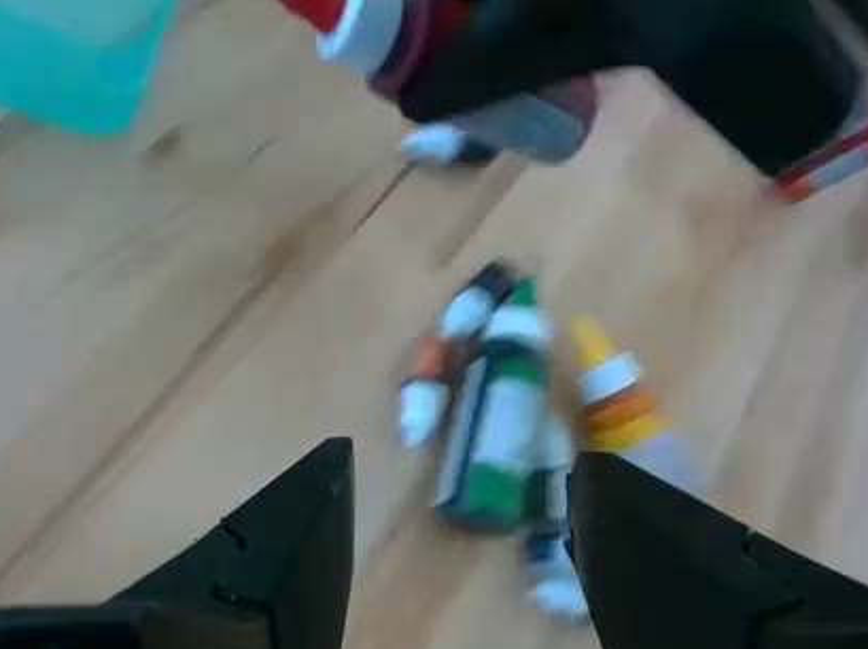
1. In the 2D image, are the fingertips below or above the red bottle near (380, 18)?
Below.
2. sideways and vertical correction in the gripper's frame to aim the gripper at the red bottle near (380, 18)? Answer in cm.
Left 1.8 centimeters, up 7.8 centimeters.
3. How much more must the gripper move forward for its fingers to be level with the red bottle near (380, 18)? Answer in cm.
Roughly 11.1 centimeters.
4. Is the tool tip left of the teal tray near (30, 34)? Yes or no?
No.
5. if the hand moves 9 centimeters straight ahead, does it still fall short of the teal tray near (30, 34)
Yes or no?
Yes.
